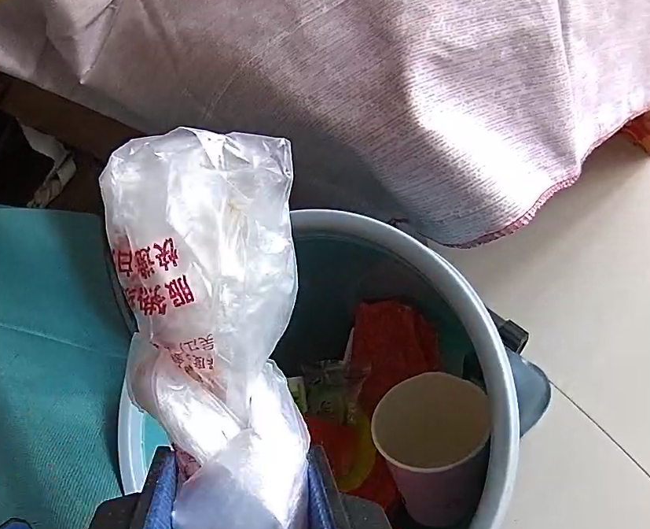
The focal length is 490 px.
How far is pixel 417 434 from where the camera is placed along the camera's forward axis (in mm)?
268

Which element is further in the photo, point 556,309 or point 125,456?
point 556,309

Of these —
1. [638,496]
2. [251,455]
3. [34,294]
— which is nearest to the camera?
[251,455]

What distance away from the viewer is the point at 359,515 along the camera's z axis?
0.280ft

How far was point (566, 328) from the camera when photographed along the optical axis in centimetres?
56.6

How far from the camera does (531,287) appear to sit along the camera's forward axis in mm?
604

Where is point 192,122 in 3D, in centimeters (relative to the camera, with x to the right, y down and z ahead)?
(-9.2, -10.6, 33.4)

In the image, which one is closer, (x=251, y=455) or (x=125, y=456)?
(x=251, y=455)

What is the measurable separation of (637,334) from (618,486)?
188 mm

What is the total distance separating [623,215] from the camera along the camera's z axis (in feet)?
1.877

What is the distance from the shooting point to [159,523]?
3.23 inches

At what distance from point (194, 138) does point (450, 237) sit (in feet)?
0.559

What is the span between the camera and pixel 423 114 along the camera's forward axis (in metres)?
0.226

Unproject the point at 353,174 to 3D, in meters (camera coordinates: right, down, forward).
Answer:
(0.017, -0.051, 0.272)

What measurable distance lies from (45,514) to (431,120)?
0.297 meters

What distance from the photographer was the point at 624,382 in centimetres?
51.0

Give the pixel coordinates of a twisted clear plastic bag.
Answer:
[203,307]

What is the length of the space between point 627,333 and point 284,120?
1.675 feet
